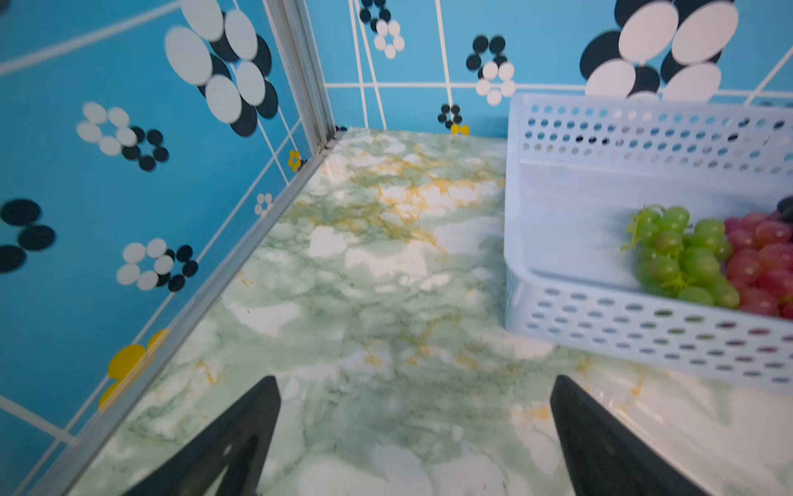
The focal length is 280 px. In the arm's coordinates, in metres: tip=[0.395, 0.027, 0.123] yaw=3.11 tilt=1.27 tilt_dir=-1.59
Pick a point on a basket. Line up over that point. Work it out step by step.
Basket: at (599, 157)
Spot straight below the gripper: (415, 458)
Gap right in the picture ≈ 0.236 m
Gap up in the picture ≈ 0.282 m
Picture right, in the arm's axes = (cos(yaw), sin(yaw)) = (cos(3.11), sin(3.11)) = (-1.000, 0.032)
Picture up, in the arm's axes = (-sin(yaw), cos(yaw)) = (-0.032, -1.000)
Move = gap right · picture right + gap up · picture up = 0.236 · (-1.000, 0.032) + 0.282 · (-0.032, -1.000) = (-0.245, -0.274) m
New position = tip + move = (0.395, 0.027) + (-0.245, -0.274) = (0.150, -0.247) m
Distance to move = √((-0.245)² + (-0.274)²) = 0.368 m
Lined up before moving (within 0.02 m)? 0.368 ≥ 0.02, so no
